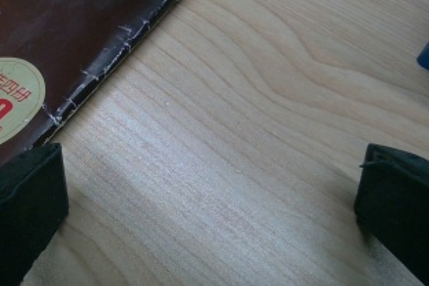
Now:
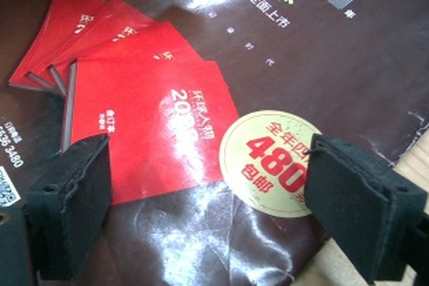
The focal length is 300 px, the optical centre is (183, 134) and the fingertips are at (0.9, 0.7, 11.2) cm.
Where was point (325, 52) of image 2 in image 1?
out of view
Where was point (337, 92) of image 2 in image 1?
[58, 26]
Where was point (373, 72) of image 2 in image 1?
out of view
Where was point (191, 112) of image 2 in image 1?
out of view
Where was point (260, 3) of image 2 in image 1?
out of view
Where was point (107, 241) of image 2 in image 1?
out of view
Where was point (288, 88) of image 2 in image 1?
[10, 34]
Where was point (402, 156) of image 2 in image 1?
[107, 68]
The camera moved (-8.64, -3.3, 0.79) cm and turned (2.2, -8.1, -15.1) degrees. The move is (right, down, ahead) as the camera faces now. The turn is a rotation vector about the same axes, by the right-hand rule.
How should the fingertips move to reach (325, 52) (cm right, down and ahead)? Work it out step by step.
Same point in image 1: out of view, so can't triangulate
Depth by eye: about 13.7 cm
Right of the camera = (x - centre x) * depth / focal length = (325 - 183) * 13.7 / 300 = 6.5 cm
Down from the camera = (y - centre y) * depth / focal length = (52 - 134) * 13.7 / 300 = -3.7 cm
Offset = (right, down, depth) - fingertips = (6.5, -3.7, 13.7) - (0.9, 0.7, 11.2) = (5.6, -4.4, 2.5) cm
If I closed now, would that point be between the fingertips? no
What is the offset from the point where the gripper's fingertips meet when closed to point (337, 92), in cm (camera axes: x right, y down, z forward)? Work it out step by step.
Same point in image 1: (58, 26)
Lens distortion: small
Without the rotation = (58, 26) rotated by (-2.2, 8.1, 15.1) degrees = (135, 21)
Parallax in x = 135 - 337 = -202 px
Pixels from centre = 135 - 183 = -48 px
Depth = (focal length * move right - pixels from centre * move ahead) / parallax = (300 * (-8.64) - (-48) * 0.79) / (-202) = (-2592 - (-37.92)) / (-202) = -2554.08 / (-202) = 12.6 cm
Right of the camera = (x - centre x) * depth / focal length = (337 - 183) * 12.6 / 300 = 6.5 cm
Down from the camera = (y - centre y) * depth / focal length = (92 - 134) * 12.6 / 300 = -1.8 cm
Offset = (right, down, depth) - fingertips = (6.5, -1.8, 12.6) - (0.9, 0.7, 11.2) = (5.6, -2.5, 1.4) cm
If I closed now, would that point be between the fingertips? no
